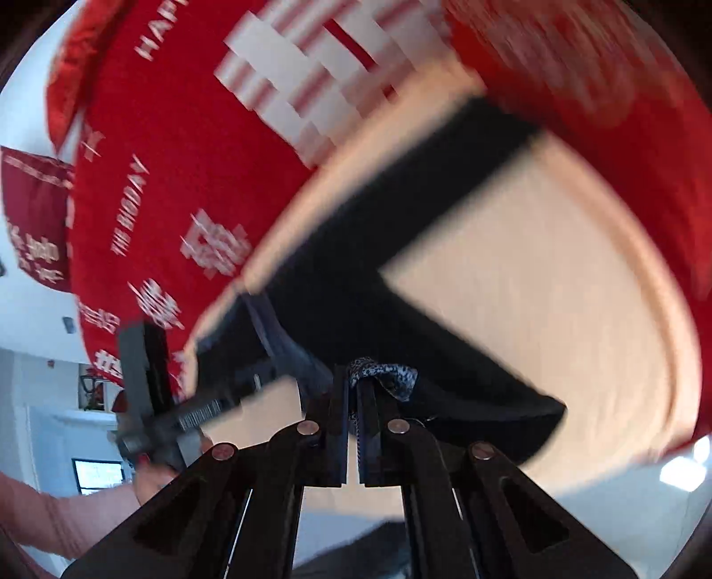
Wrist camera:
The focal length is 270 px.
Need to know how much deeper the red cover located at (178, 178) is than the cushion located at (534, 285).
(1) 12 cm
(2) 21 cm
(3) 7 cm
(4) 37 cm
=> (2)
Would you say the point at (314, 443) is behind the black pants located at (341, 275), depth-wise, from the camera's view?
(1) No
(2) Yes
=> (1)
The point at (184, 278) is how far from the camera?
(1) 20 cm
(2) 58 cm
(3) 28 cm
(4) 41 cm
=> (2)
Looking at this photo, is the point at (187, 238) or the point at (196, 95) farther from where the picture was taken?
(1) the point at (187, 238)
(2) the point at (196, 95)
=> (1)
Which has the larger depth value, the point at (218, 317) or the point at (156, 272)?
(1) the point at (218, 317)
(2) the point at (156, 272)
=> (1)
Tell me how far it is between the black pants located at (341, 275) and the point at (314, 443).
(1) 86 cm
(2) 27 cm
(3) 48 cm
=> (2)
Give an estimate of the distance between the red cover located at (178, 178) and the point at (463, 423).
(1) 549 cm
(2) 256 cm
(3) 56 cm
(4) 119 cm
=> (3)
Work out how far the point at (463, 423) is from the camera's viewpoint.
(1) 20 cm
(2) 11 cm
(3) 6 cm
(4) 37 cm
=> (1)
